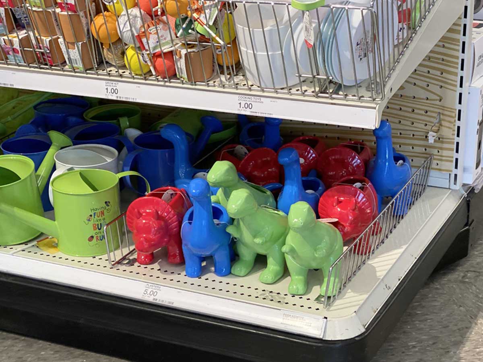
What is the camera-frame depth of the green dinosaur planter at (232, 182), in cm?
141.3
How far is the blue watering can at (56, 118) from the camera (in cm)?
194.1
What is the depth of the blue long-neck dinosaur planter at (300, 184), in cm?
144.2
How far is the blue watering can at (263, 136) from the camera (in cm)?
178.3
